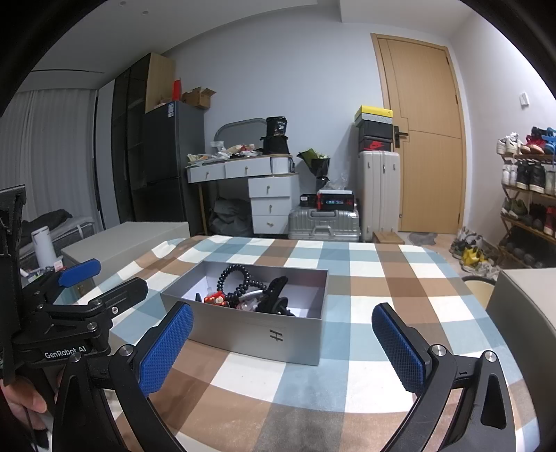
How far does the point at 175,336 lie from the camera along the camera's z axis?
77 mm

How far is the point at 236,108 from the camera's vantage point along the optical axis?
1.868m

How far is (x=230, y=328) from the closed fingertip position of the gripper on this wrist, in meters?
0.099

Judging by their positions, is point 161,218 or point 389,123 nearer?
point 389,123

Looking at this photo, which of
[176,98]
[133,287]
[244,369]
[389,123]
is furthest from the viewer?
[176,98]

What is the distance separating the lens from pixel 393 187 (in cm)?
135.0

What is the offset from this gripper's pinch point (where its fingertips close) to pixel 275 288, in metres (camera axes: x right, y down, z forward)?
(-0.011, 0.016, 0.108)

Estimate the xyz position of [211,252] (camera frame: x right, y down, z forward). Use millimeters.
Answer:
(-175, 27, 499)

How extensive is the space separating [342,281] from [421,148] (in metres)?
1.977

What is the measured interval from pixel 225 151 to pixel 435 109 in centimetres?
207.1

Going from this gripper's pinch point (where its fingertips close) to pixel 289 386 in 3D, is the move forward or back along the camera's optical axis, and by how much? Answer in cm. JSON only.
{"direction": "forward", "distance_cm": 3.6}

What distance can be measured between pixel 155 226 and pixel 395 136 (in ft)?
6.583

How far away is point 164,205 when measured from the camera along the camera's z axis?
6.235 ft

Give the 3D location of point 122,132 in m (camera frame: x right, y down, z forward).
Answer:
(-1.982, -1.339, 1.805)

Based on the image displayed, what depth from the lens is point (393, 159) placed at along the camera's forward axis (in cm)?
128.0

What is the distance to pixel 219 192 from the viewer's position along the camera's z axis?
2191 mm

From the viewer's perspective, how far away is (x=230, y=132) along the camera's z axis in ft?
6.282

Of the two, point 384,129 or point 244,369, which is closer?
point 244,369

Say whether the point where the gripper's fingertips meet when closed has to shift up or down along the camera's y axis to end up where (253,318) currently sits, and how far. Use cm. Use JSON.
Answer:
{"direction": "down", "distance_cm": 3.2}

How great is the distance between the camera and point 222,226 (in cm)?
190.4

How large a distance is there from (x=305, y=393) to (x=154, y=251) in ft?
1.626

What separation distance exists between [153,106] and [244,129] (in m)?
1.159

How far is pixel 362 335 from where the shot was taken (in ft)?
0.731

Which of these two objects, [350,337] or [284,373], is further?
[350,337]

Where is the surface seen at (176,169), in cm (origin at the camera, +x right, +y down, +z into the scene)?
(-98.4, -65.9, 171.4)

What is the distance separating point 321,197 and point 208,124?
1.599m

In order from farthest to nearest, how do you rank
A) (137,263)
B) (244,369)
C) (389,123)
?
(389,123), (137,263), (244,369)
